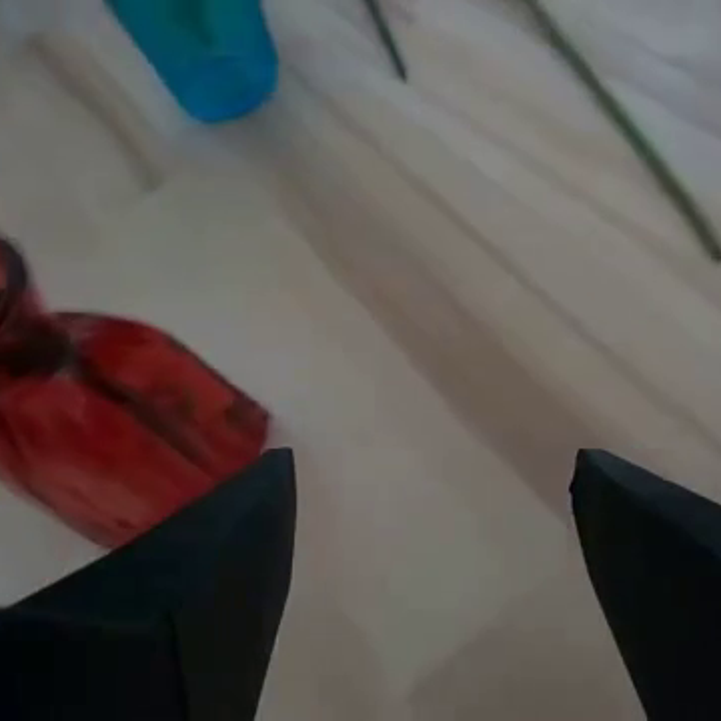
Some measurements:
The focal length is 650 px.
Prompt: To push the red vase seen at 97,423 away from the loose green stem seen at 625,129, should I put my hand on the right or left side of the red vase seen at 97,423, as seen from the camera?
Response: Right

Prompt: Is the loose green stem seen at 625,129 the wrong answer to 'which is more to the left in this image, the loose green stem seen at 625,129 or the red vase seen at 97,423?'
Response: Yes

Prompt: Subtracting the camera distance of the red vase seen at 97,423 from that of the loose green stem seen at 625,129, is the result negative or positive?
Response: Positive

